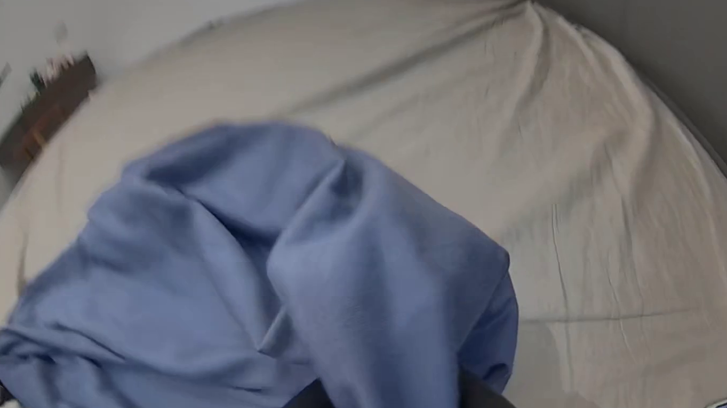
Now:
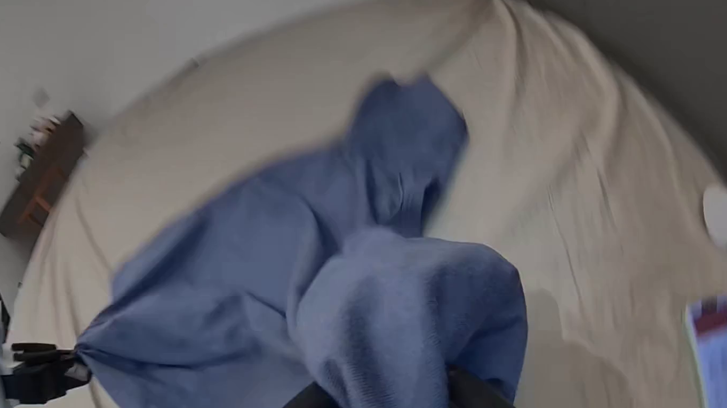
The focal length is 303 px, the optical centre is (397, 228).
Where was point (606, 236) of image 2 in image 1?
[622, 286]
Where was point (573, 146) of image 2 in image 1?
[593, 159]
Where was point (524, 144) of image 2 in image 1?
[529, 144]
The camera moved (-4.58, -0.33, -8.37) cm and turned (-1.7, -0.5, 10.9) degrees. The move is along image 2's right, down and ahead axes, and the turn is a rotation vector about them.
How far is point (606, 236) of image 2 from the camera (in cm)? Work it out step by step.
In image 1: (622, 286)
Lens distortion: too large to triangulate
Estimated depth ≈ 24.2 cm
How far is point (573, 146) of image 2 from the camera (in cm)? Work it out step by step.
In image 1: (593, 159)
Lens distortion: too large to triangulate
Estimated depth ≈ 30.7 cm
